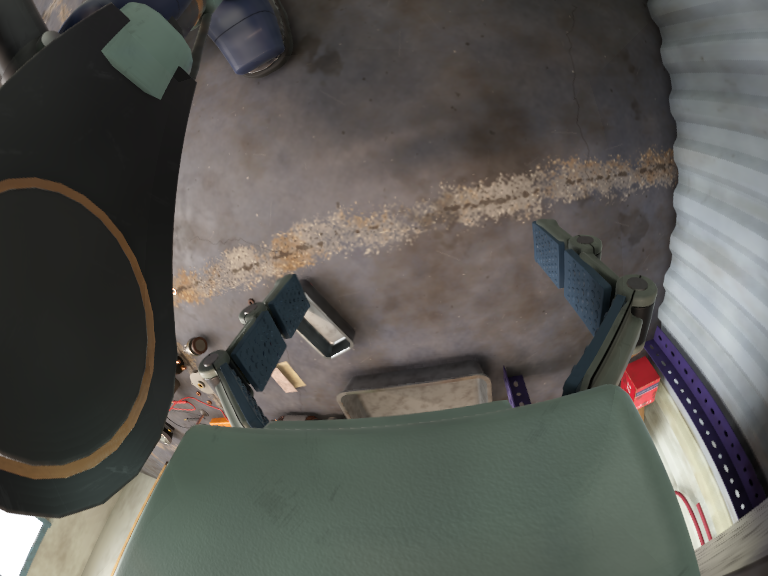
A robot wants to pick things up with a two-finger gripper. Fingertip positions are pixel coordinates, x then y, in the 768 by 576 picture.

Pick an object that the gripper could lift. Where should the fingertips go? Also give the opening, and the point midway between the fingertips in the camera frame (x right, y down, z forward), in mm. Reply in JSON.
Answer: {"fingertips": [[192, 331], [209, 351]], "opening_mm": 56, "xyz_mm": [-383, 113, 550]}

